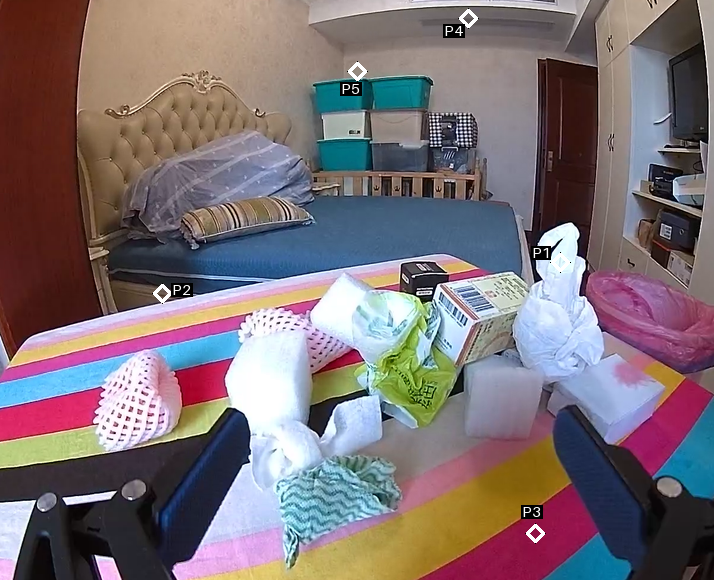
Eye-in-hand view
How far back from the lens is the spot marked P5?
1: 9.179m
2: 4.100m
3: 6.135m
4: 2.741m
2

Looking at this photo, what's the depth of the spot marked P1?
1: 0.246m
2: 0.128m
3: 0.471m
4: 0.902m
1

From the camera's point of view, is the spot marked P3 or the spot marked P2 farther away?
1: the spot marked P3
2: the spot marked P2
2

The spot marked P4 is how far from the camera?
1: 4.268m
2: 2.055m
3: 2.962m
3

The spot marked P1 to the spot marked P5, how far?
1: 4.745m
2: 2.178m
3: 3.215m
1

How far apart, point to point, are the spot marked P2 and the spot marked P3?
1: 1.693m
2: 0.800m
1

